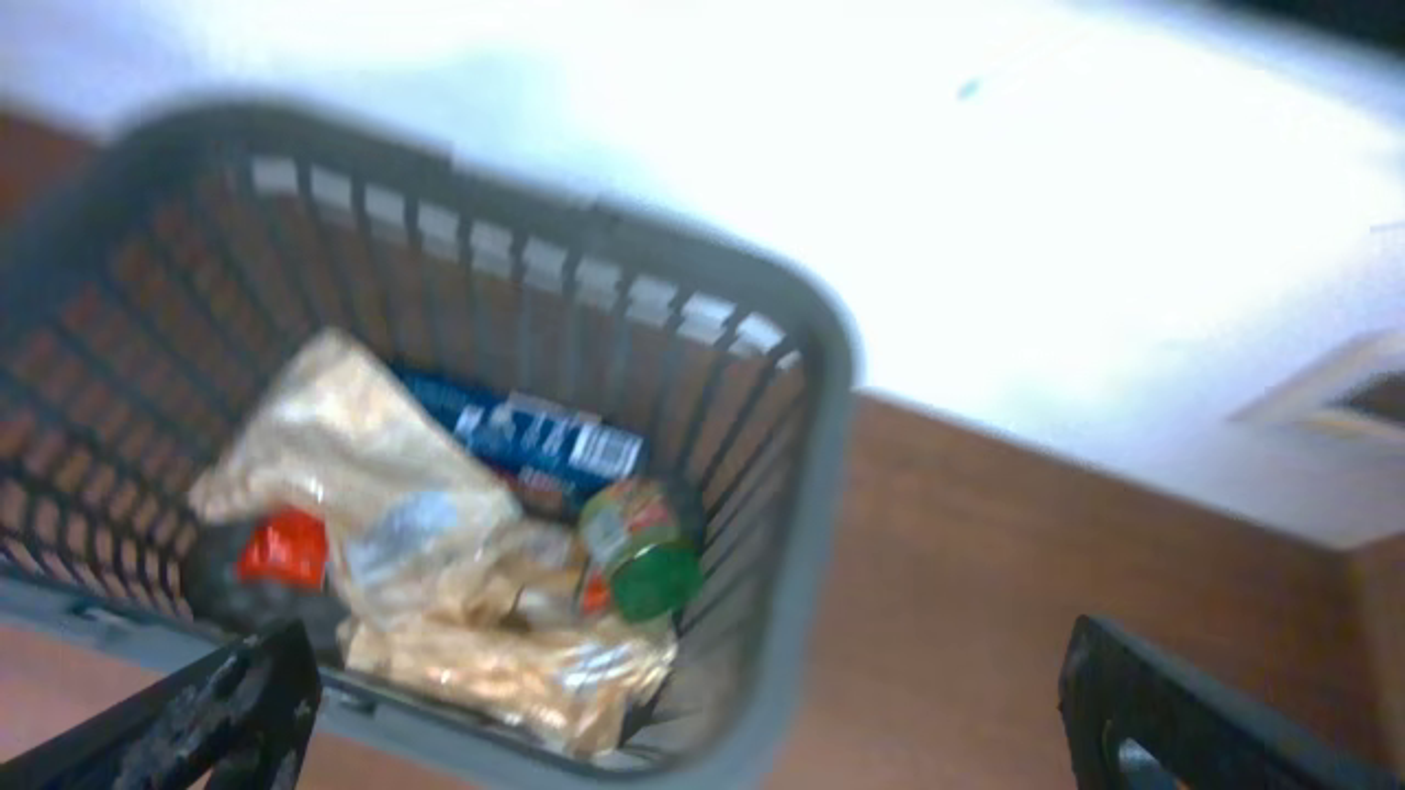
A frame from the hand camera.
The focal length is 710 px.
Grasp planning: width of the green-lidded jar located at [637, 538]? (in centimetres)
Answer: Close to 6.3 cm.
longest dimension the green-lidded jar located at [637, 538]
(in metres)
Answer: close to 0.099 m
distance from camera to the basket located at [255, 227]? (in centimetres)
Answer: Depth: 47.5 cm.
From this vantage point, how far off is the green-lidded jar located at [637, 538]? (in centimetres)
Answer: Approximately 48.9 cm.
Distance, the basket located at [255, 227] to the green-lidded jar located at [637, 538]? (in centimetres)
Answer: approx 33.3 cm
